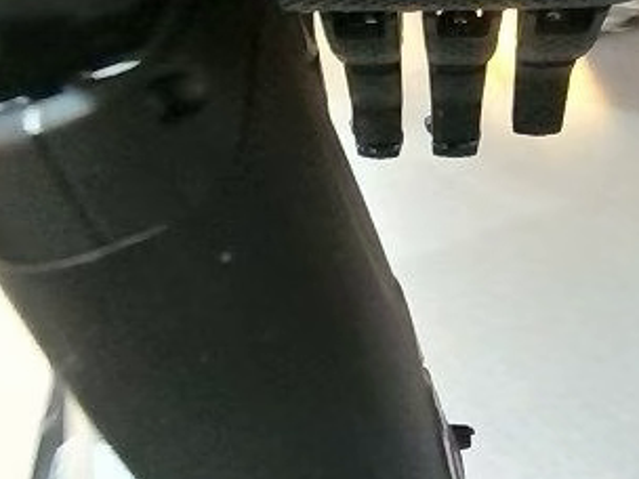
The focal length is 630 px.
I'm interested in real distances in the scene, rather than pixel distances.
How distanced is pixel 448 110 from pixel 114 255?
0.10 meters

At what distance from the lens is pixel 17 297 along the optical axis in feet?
0.21

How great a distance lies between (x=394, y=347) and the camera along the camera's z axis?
0.260ft

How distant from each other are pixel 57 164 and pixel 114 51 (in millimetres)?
11

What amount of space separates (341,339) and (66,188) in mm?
32

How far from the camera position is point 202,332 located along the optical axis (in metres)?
0.06

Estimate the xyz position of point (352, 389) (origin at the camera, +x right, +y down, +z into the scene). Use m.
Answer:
(0.004, 0.017, 0.074)

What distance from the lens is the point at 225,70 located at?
0.06 m

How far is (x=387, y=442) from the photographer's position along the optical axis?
0.08m

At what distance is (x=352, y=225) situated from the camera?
0.236ft

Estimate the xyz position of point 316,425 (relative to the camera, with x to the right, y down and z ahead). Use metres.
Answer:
(0.000, 0.021, 0.073)

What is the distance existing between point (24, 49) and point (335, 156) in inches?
1.18

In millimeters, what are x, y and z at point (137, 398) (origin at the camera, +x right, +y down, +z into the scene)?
(-18, 16, 68)

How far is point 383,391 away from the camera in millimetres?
77

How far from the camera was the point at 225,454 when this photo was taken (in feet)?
0.24

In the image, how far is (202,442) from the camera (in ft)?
0.23

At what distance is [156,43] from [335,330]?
3.4 cm
